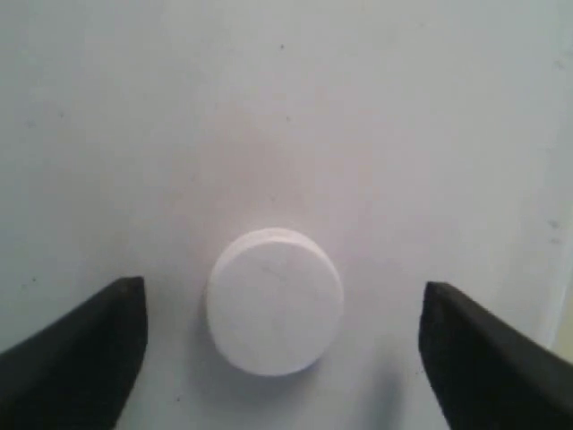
**Is the white bottle cap more than 1 in wide, edge to edge? Yes or no?**
yes

**Depth to the white bottle cap, please. In inches, please. Round it.**
Around 5 in.

**What's the length of the vector from the white tray near (269,107) to the white bottle cap near (275,304) (inches)? Round it.**
approx 2 in

